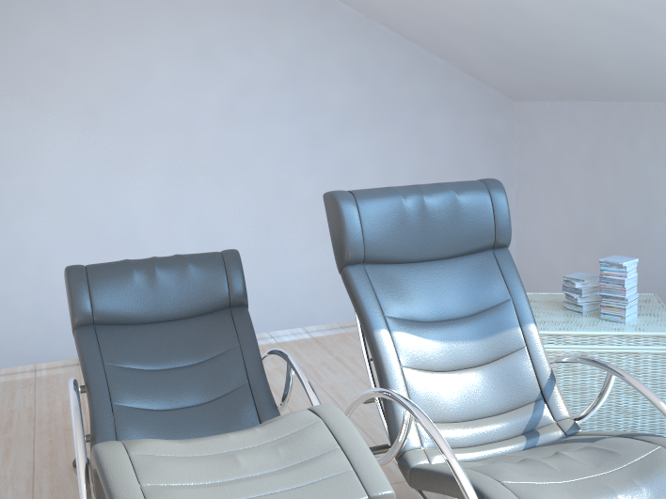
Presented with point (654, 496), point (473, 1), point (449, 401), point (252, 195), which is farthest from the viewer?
point (252, 195)

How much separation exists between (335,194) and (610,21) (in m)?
1.60

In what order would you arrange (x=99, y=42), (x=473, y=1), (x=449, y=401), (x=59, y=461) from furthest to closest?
(x=99, y=42) > (x=473, y=1) > (x=59, y=461) > (x=449, y=401)

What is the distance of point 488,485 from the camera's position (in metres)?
2.28

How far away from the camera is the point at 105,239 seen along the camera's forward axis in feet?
17.1

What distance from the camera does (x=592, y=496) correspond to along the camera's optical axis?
2259 mm

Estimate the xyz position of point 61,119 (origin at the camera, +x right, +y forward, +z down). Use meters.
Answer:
(-1.61, 5.01, -0.77)

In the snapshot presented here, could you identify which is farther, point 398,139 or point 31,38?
point 398,139

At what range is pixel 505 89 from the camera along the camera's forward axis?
227 inches

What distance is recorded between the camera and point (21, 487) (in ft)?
11.9

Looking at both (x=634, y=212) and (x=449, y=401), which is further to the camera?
(x=634, y=212)

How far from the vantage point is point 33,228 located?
16.6 ft

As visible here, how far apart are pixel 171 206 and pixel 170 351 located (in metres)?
2.07

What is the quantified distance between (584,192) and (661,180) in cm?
73

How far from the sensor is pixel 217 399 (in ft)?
10.6

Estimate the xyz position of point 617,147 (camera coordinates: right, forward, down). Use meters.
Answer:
(1.70, 4.92, -0.61)

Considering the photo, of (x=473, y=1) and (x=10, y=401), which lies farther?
(x=10, y=401)

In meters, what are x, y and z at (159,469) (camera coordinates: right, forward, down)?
(-0.44, 2.13, 0.56)

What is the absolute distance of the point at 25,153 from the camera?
4.98 m

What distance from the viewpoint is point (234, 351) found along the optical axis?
3382 mm

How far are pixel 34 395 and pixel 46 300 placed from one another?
643 millimetres

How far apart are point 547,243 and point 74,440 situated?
12.9 ft

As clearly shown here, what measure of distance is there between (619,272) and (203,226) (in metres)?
2.67
